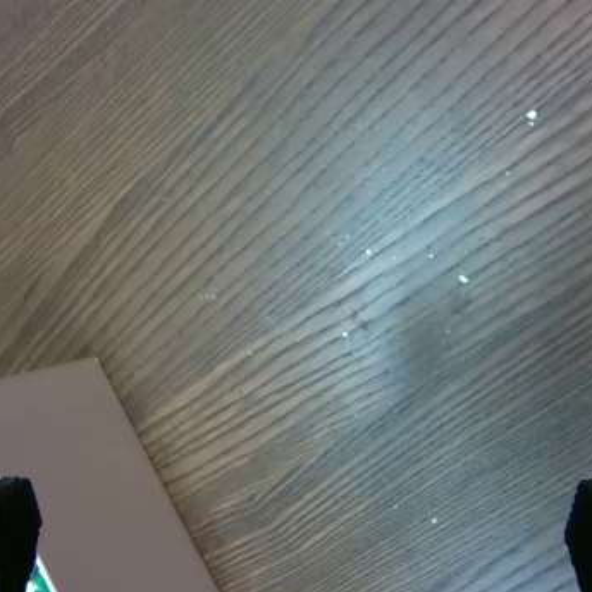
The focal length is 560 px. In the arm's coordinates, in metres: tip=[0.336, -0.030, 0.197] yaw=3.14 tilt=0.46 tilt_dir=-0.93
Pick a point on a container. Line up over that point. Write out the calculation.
Container: at (95, 465)
Going straight down, the gripper lands at: (409, 349)
Error right in the image ~ -0.167 m
Error up in the image ~ -0.066 m
Image right, in the arm's axes = (cos(yaw), sin(yaw)) = (cos(3.14), sin(3.14)) = (-1.000, 0.002)
Image up, in the arm's axes = (-sin(yaw), cos(yaw)) = (-0.002, -1.000)
Move = error right * image right + error up * image up = -0.167 * (-1.000, 0.002) + (-0.066) * (-0.002, -1.000) = (0.167, 0.066) m
Target = tip + move = (0.336, -0.030) + (0.167, 0.066) = (0.503, 0.036) m
Length of the move = sqrt(0.167**2 + 0.066**2) = 0.180 m
Lined up already (within 0.02 m)? 0.180 >= 0.02, so no
